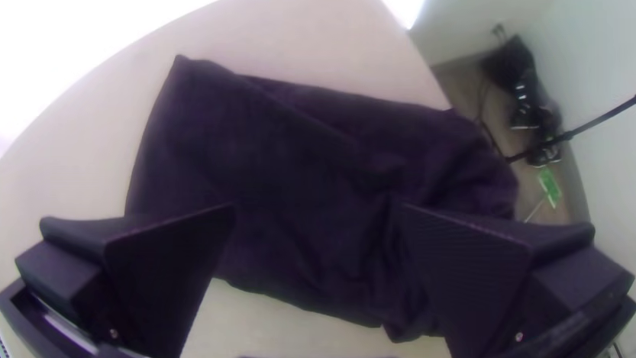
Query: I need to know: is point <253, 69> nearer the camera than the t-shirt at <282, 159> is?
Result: no
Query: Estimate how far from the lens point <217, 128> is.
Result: 19.7 centimetres
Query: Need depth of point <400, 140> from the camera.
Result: 19.2 centimetres
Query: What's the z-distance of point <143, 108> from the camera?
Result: 24.5 centimetres
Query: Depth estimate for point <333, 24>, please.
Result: 25.8 centimetres
